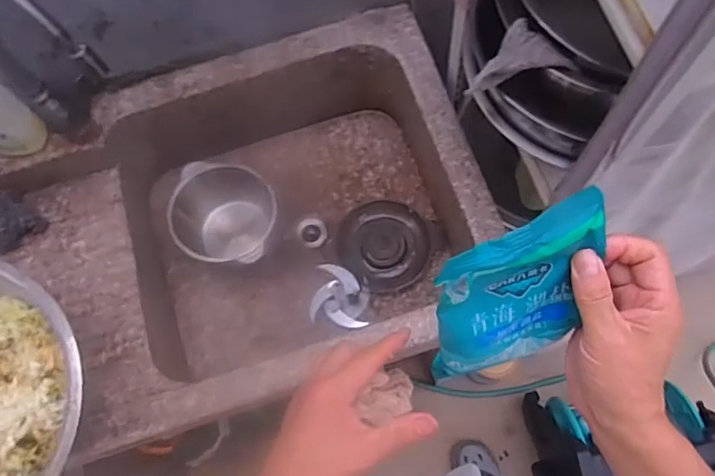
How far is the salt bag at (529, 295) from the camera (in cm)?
37.4
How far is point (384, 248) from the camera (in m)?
0.942
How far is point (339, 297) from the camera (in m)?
0.892
